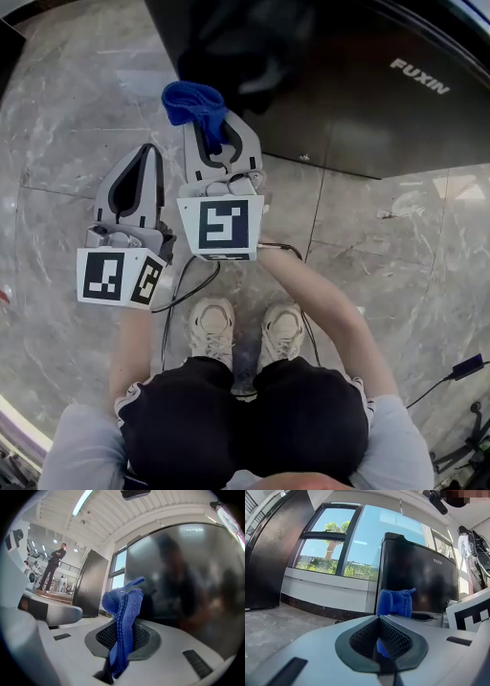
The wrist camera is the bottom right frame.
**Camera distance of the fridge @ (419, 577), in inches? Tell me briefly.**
Along the camera's viewing axis, the fridge @ (419, 577) is 7.6 inches out.

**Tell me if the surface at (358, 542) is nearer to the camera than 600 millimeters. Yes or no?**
No

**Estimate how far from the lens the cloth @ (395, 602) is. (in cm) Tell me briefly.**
Seen from the camera, the cloth @ (395, 602) lies at a depth of 14.8 centimeters.

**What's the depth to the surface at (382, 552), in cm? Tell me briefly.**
The surface at (382, 552) sits 21.2 centimeters from the camera.

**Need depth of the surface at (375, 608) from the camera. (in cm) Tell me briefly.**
Looking through the camera, the surface at (375, 608) is about 22.2 centimeters away.

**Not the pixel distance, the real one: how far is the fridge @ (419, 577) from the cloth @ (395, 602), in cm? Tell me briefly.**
The vector from the fridge @ (419, 577) to the cloth @ (395, 602) has a length of 12.3 centimeters.

